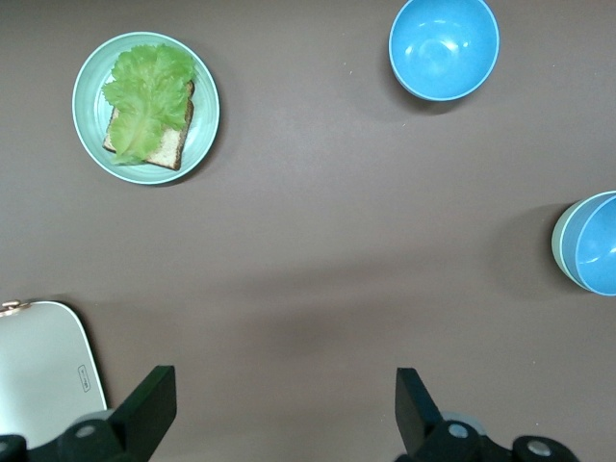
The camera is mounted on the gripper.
- how far away is the point at (493, 212) from the camera in this shot
- 527mm
- Calculate the distance from the point at (493, 212) to the point at (510, 164).
- 71mm
- Depth of the point at (145, 20) from the viewer?
- 512mm
- distance camera the point at (405, 295)
- 545mm
- the camera and the point at (142, 172) more than 870mm apart? Return a boolean.
- False
- What's the depth of the point at (494, 82) in this frame?
- 506mm
